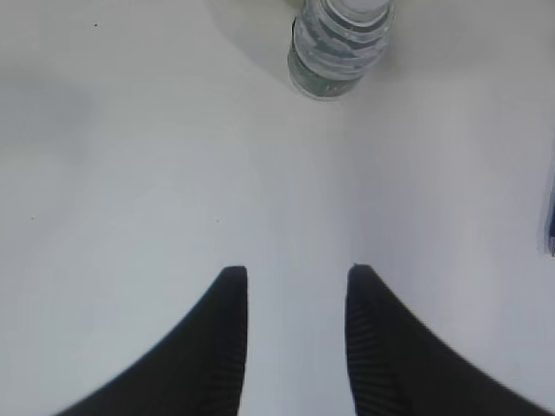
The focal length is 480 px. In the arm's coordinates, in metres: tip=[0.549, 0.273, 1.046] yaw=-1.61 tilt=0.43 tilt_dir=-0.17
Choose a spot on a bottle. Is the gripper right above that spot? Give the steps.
Bottle: pixel (343, 20)
Where the gripper would land: (273, 236)
Offset right in the picture: about 0.032 m
Offset up in the picture: about 0.123 m
Picture right, in the arm's axes = (cos(yaw), sin(yaw)) = (cos(-1.61), sin(-1.61)) = (-0.039, -0.999)
Picture up, in the arm's axes = (-sin(yaw), cos(yaw)) = (0.999, -0.039)
Move = offset right * picture right + offset up * picture up = 0.032 * (-0.039, -0.999) + 0.123 * (0.999, -0.039) = (0.122, -0.037) m
New position = tip + move = (0.549, 0.273) + (0.122, -0.037) = (0.671, 0.236) m
Distance to move = sqrt(0.122^2 + (-0.037)^2) = 0.127 m
Lined up (within 0.02 m)? 0.127 >= 0.02, so no
